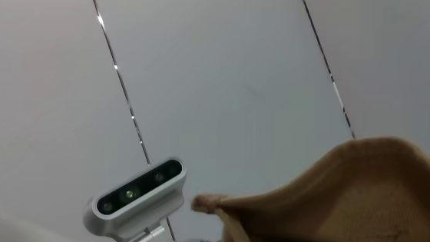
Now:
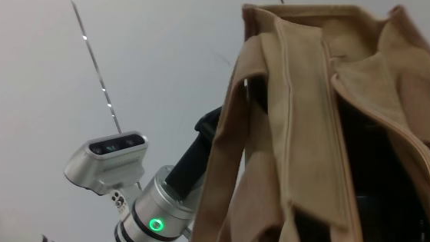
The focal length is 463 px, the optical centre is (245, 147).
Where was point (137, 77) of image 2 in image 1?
[166, 106]
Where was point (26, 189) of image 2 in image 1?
[53, 219]
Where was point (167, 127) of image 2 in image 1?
[195, 157]
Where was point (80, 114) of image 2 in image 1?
[108, 143]
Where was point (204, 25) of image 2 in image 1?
[235, 53]
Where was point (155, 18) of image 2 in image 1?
[185, 46]
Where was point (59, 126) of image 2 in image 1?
[87, 155]
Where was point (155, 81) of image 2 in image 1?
[184, 109]
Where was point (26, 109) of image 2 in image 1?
[56, 139]
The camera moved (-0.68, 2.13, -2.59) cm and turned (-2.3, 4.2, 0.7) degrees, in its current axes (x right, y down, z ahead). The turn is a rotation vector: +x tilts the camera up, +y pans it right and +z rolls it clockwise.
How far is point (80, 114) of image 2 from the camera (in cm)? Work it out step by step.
Same point in image 1: (108, 143)
Lens distortion: small
With the camera's turn undone = (108, 143) rotated by (2.3, -4.2, -0.7) degrees = (70, 126)
Disparity in y = 126 - 114 = 12 px
Pixels from centre = 126 - 147 = -21 px
Depth = (focal length * move down - pixels from centre * move ahead) / disparity = (463 * 2.13 - (-21) * (-2.59)) / 12 = (986.19 - 54.39) / 12 = 931.8 / 12 = 77.6 cm
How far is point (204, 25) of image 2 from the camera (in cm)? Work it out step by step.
Same point in image 1: (235, 53)
Lens distortion: small
With the camera's turn undone = (235, 53) rotated by (2.3, -4.2, -0.7) degrees = (199, 33)
Disparity in y = 33 - 25 = 8 px, too small to triangulate
Estimated depth ~ 88.4 cm
